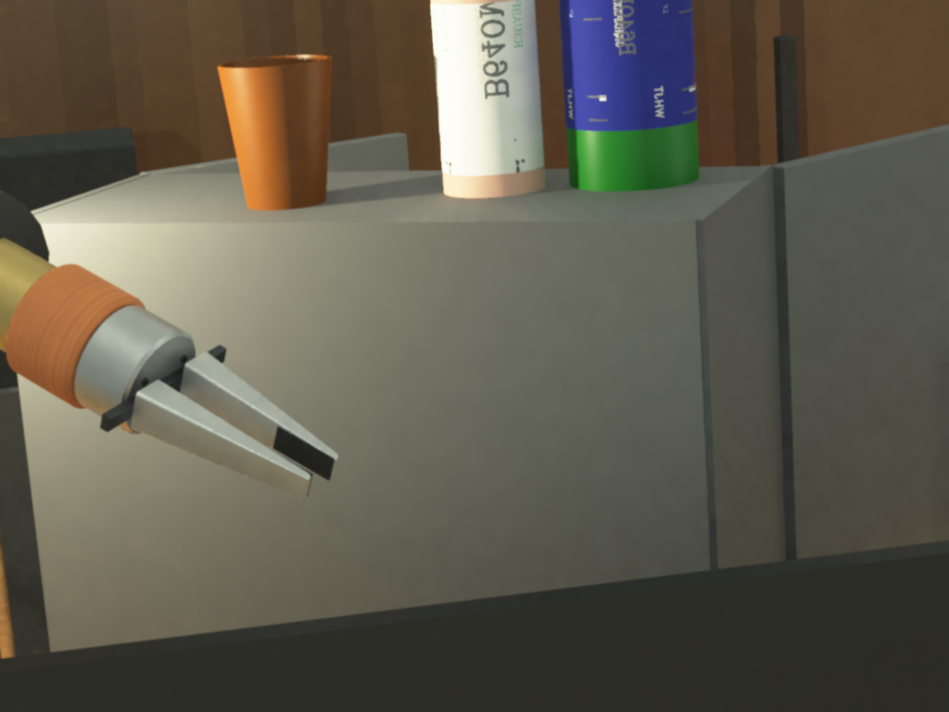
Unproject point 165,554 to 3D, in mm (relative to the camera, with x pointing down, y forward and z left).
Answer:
(136, 1458, 212)

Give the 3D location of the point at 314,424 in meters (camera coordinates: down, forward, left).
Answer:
(0.045, 1.395, 0.105)

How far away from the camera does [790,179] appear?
146.1 centimetres

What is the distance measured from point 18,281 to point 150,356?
97 millimetres

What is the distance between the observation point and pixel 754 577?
1.166 m

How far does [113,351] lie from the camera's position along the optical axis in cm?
116.7

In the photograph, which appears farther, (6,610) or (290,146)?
(6,610)

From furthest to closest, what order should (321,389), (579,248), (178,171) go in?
1. (178,171)
2. (321,389)
3. (579,248)

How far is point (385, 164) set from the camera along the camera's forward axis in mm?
1752

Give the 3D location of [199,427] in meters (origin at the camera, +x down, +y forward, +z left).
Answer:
(0.039, 1.150, 0.149)

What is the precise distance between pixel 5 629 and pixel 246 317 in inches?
16.35

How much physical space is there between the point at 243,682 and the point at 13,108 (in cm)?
296.3

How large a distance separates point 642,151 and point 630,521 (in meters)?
0.244

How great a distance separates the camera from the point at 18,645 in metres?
2.175

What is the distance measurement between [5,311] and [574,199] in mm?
384

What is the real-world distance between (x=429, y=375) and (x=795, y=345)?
28.6 cm

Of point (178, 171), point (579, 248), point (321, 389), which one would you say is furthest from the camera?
point (178, 171)

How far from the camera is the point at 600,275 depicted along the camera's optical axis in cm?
130.4

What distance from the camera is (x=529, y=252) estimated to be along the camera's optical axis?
1.315m

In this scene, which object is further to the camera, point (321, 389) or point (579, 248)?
point (321, 389)

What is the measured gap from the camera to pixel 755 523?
1429 millimetres

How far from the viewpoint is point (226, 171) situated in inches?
65.62
